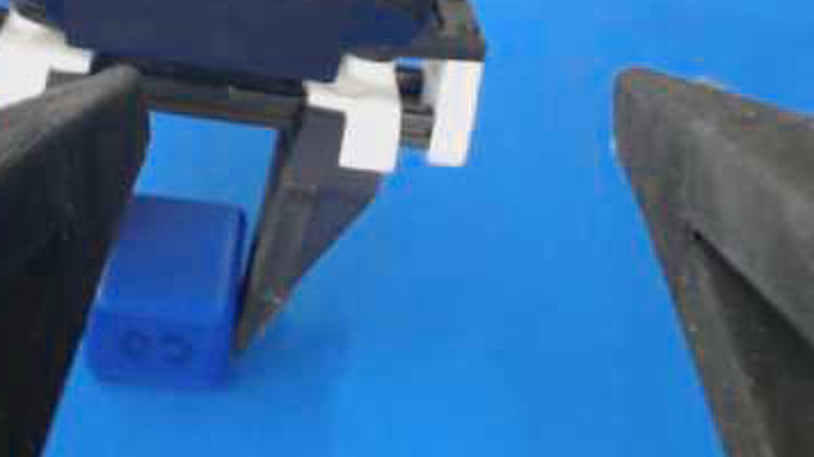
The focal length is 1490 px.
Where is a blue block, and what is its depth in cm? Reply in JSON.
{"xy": [161, 330], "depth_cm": 39.2}
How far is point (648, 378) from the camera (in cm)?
46.0
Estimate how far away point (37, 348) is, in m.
0.130
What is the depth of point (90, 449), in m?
0.406
